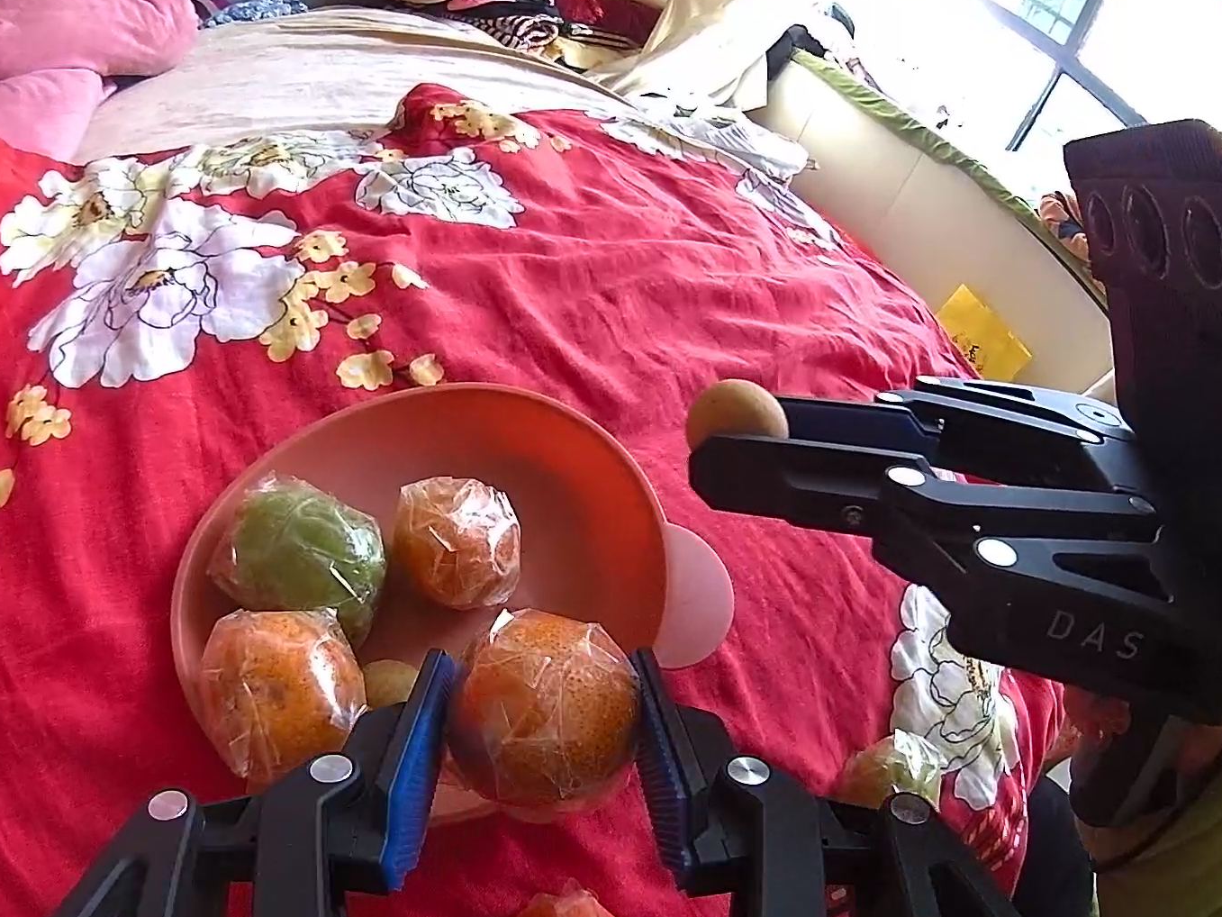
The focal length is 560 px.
Query: If the small yellow-green fruit at 734,406 is nudged a bit to the right in the camera view, does the horizontal gap between it and the orange fruit at 544,703 shrink?
Result: No.
Query: A hand sweeping in sideways from the right side of the frame would come level with which one first, the small yellow-green fruit at 734,406 or the orange fruit at 544,703?
Result: The small yellow-green fruit.
